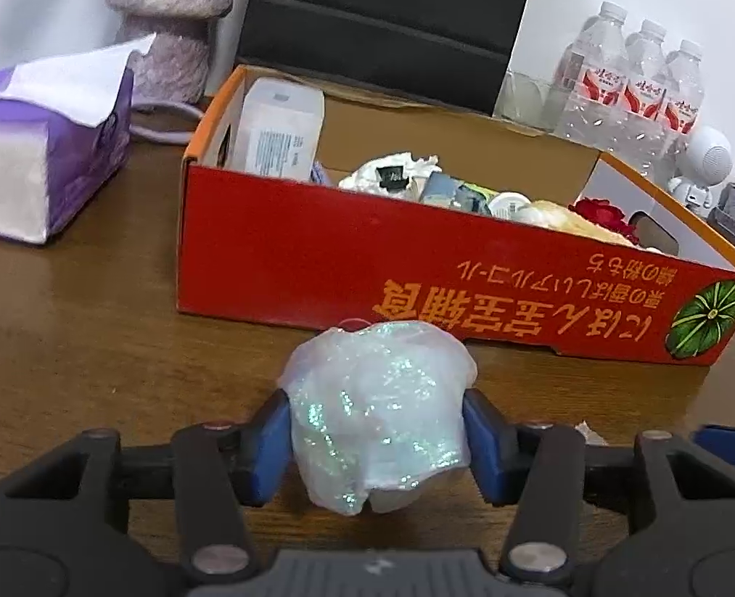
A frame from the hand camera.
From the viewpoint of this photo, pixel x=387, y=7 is 44.4 cm away.
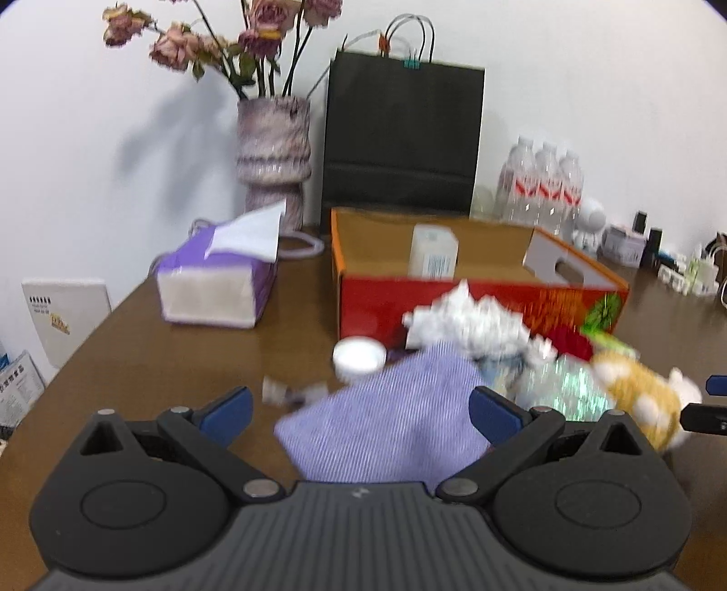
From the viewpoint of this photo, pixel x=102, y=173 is 56.7 cm away.
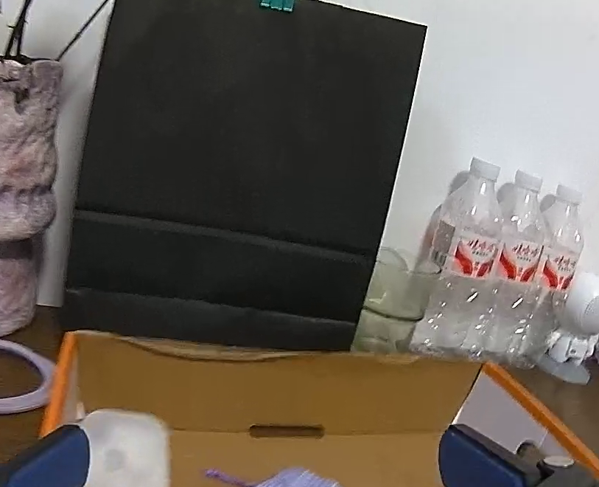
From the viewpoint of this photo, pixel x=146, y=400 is 35.6 cm away.
